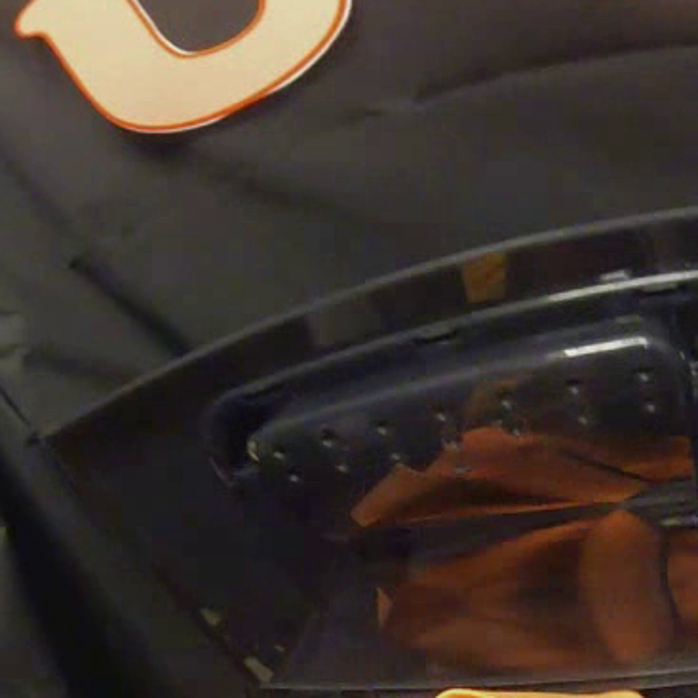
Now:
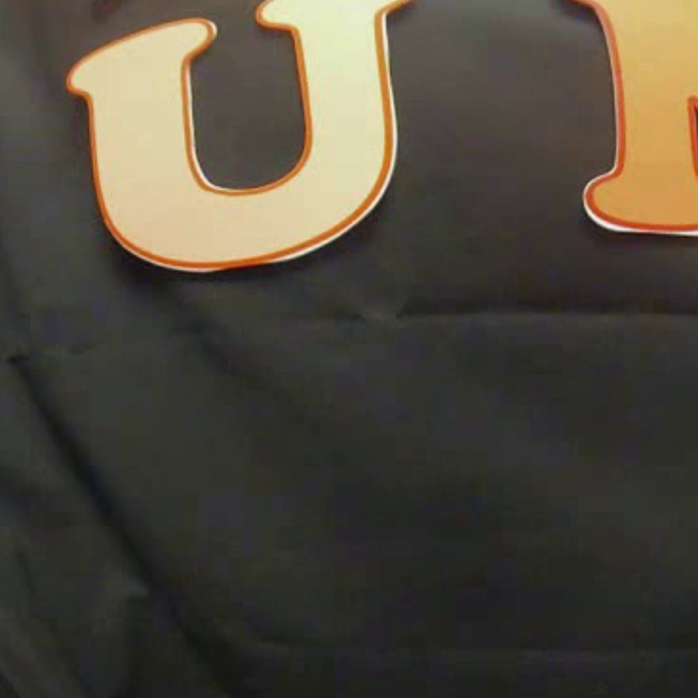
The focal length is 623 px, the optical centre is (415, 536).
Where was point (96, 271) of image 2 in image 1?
[116, 160]
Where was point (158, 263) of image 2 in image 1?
[170, 130]
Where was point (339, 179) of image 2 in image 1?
[303, 8]
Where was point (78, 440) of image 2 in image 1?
[156, 313]
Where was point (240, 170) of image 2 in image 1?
[209, 34]
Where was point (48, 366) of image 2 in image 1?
[104, 256]
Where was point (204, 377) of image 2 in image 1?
[251, 216]
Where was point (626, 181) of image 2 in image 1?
out of view
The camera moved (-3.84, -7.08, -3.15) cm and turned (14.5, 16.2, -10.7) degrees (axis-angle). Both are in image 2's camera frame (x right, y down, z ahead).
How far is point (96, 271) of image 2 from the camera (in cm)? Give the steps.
Same point in image 1: (116, 160)
Lens distortion: too large to triangulate
Depth ≈ 46.4 cm
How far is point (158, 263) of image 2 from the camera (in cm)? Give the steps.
Same point in image 1: (170, 130)
Lens distortion: too large to triangulate
Depth ≈ 45.1 cm
